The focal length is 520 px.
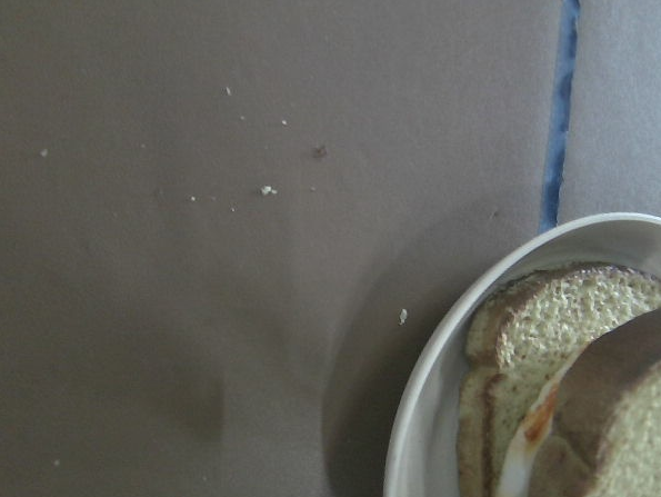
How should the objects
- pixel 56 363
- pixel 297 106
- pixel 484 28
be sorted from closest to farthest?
pixel 56 363 < pixel 297 106 < pixel 484 28

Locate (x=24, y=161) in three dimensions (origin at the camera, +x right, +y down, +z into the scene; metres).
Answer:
(-0.091, -0.026, 0.155)

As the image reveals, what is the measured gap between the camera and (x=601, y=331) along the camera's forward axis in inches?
7.96

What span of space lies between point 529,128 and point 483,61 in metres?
0.034

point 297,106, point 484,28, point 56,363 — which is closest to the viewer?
point 56,363

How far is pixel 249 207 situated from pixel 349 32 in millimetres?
73

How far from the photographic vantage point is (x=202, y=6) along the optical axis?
0.559 feet

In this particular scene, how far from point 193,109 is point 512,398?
149 millimetres

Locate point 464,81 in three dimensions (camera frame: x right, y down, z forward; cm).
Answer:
(5.3, -6.6, 20.5)

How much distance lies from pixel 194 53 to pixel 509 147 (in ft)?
0.418

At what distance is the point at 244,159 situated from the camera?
17.7 cm

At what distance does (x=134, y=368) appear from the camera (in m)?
0.169

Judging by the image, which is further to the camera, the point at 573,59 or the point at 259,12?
the point at 573,59

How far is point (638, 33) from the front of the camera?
0.235m

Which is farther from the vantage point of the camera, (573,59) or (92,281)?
(573,59)

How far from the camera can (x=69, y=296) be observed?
0.529ft

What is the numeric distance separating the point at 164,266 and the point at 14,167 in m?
0.052

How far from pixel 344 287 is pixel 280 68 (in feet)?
0.265

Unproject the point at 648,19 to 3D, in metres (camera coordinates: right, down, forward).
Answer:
(0.146, -0.105, 0.236)

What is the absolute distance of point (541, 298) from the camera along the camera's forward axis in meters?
0.190

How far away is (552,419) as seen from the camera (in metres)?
0.163

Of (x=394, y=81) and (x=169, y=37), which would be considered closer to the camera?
(x=169, y=37)

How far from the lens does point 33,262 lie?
0.517ft
